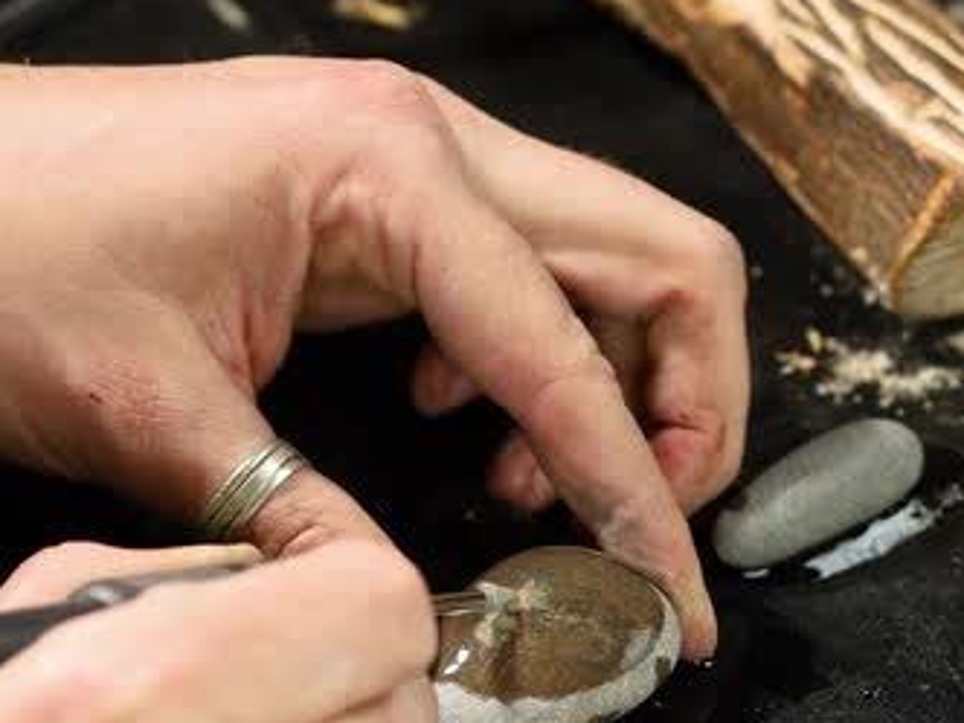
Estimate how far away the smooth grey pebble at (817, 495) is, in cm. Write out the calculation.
Endpoints: (712, 545), (921, 440)
Actual size ≈ 4.0 cm
Apparent size = sqrt((921 - 712)^2 + (545 - 440)^2) = 234 px
Focal length ≈ 4530 px
Distance from the camera = focal length * actual size / apparent size = 4530 * 4.0 / 234 = 77.4 cm
